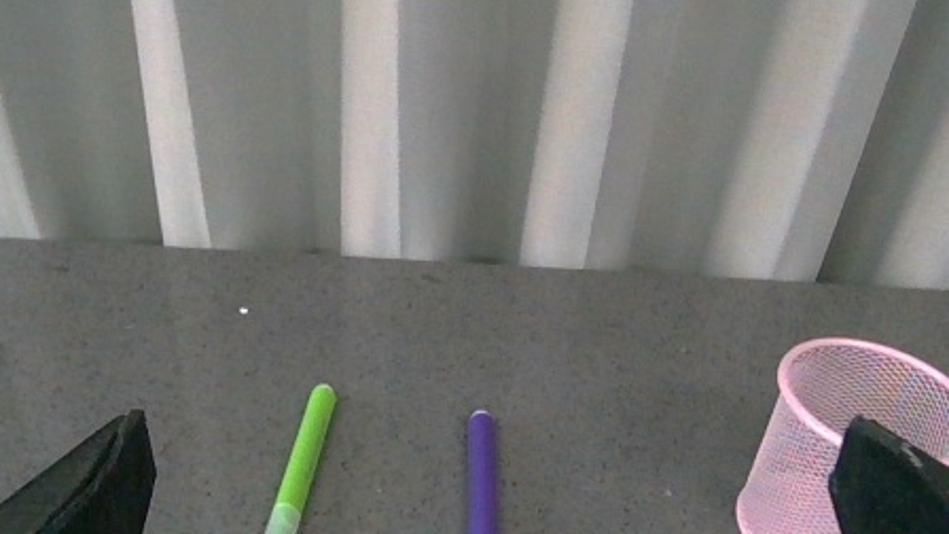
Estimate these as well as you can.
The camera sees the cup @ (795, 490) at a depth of 0.404 meters.
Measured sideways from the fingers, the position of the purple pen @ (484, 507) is 0.032 meters right.
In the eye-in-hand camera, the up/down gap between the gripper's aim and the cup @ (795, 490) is 0.223 meters down.
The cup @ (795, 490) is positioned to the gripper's right.
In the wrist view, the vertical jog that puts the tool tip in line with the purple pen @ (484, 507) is 0.264 meters down.
